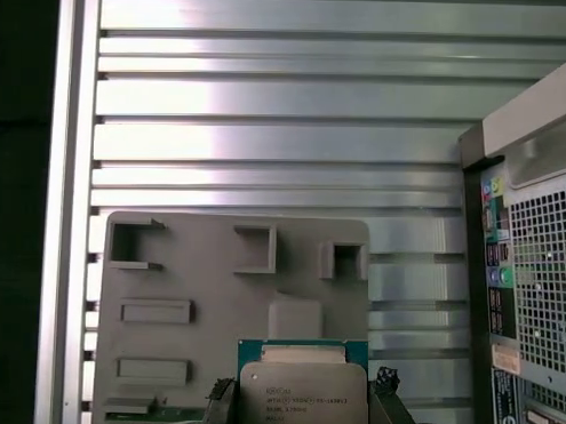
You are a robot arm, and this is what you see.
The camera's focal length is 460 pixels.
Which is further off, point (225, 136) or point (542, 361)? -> Looking at point (225, 136) and point (542, 361), the one further back is point (225, 136).
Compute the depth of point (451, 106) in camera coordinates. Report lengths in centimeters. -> Along the camera's viewing axis, point (451, 106) is 40.5 cm out.
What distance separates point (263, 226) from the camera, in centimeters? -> The camera is separated from point (263, 226) by 34.0 cm.
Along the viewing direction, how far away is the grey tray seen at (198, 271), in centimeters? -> Seen from the camera, the grey tray seen at (198, 271) lies at a depth of 37.0 cm.
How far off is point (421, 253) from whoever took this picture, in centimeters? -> The distance between the camera and point (421, 253) comes out to 38.7 cm.
